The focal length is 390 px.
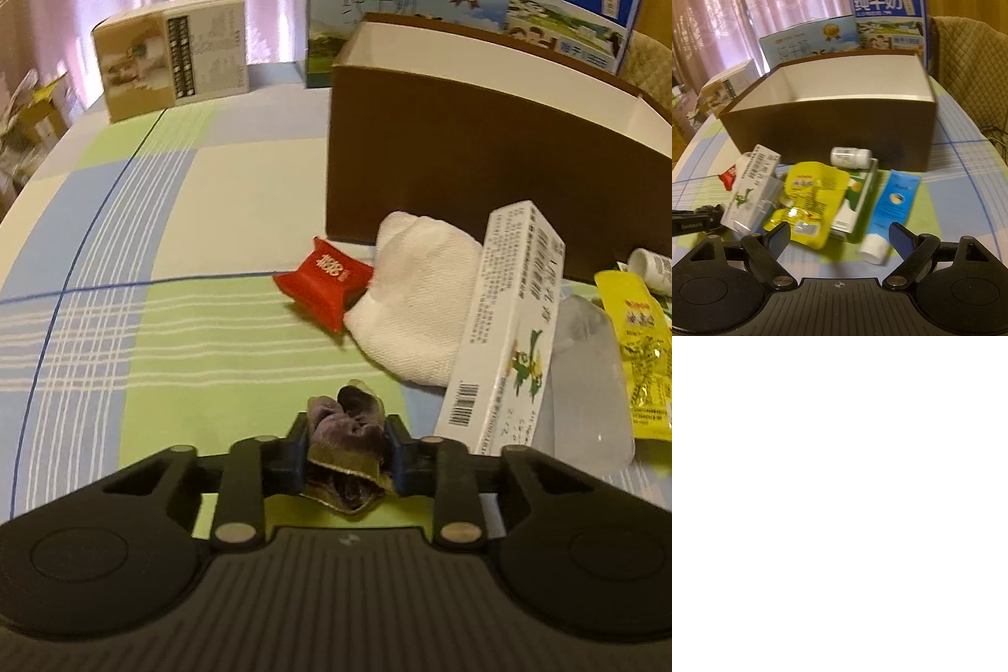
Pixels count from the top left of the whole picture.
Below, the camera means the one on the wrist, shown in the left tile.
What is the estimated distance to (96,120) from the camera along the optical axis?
1.221 feet

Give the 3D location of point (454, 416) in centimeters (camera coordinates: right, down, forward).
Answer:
(4.7, 3.2, 14.7)

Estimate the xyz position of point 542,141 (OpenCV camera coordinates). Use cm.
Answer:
(10.8, -10.2, 16.3)

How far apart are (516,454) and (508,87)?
1.337 feet

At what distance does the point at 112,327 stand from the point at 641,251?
338 mm

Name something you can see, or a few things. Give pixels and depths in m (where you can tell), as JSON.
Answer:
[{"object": "clear cup", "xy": [585, 382]}, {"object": "white cloth", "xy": [420, 306], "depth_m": 0.183}, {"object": "yellow pouch", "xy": [644, 356], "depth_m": 0.152}, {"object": "small printed box", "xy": [173, 62], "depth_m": 0.329}, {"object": "red packet", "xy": [326, 281], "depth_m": 0.200}, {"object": "white medicine carton", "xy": [506, 331], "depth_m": 0.145}]

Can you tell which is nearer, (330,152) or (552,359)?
(552,359)

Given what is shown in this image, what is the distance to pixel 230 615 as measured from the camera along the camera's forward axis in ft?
0.136

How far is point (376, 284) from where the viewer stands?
0.196m

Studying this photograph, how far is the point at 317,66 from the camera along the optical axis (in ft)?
1.260

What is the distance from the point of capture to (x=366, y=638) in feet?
0.127

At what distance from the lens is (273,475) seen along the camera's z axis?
0.100 meters

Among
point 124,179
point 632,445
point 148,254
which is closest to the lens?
point 632,445

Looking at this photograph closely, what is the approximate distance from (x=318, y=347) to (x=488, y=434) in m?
0.102

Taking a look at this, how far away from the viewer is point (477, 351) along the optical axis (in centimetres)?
15.3

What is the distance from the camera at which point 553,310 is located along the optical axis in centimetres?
16.4

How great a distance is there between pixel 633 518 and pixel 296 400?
0.156 metres

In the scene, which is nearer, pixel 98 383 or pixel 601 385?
pixel 601 385
